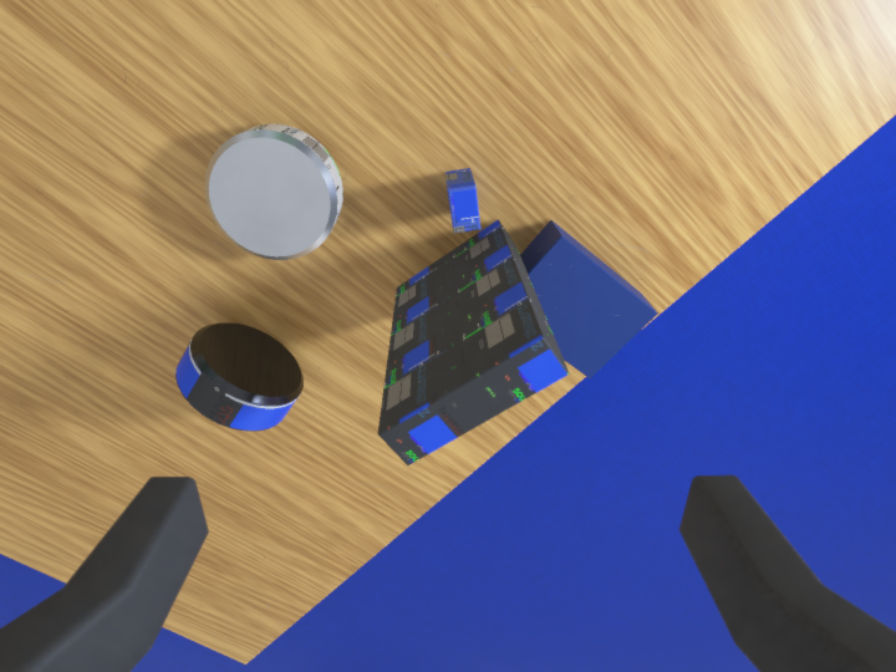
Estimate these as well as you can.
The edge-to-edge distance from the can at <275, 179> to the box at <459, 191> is 7.2 cm.
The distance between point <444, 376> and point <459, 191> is 13.0 cm.
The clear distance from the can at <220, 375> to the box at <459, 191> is 16.3 cm.
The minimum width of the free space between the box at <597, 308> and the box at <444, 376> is 0.7 cm.
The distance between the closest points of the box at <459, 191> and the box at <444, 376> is 1.7 cm.
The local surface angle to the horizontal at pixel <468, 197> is 1°.
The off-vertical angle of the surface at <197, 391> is 61°.
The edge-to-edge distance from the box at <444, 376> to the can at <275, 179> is 6.6 cm.
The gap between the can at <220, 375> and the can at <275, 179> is 6.6 cm.
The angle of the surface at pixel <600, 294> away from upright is 90°.
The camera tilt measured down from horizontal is 62°.
